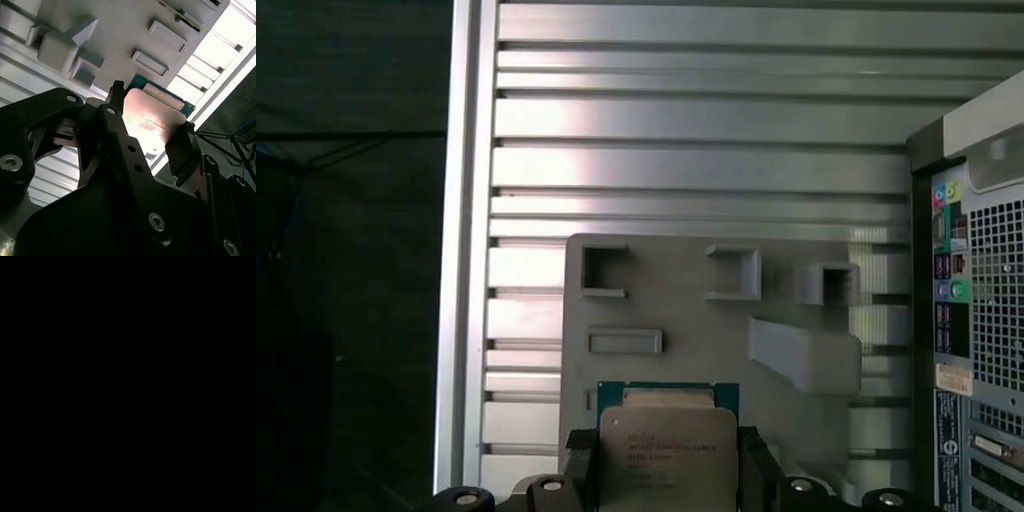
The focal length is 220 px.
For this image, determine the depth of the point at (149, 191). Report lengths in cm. roughly 7.1 centimeters
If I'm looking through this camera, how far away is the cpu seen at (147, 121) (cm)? roughly 14.2 centimeters
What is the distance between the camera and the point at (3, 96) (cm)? roughly 39.4 centimeters
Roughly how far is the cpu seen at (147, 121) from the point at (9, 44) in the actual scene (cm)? roughly 30.6 centimeters
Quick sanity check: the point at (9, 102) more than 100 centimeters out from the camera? no
